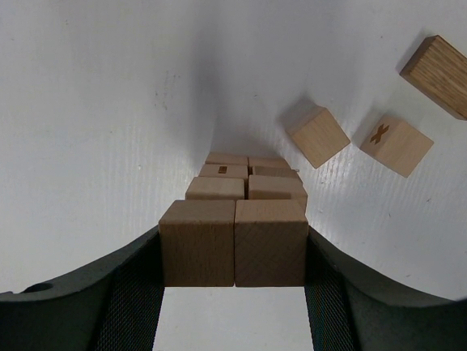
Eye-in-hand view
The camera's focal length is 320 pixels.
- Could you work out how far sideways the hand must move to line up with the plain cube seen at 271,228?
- The left-right offset of the plain cube seen at 271,228 with respect to the end effector is 0.6 inches right.
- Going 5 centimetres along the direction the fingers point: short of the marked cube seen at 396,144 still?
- yes
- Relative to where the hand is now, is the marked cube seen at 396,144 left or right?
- The marked cube seen at 396,144 lies to the gripper's right.
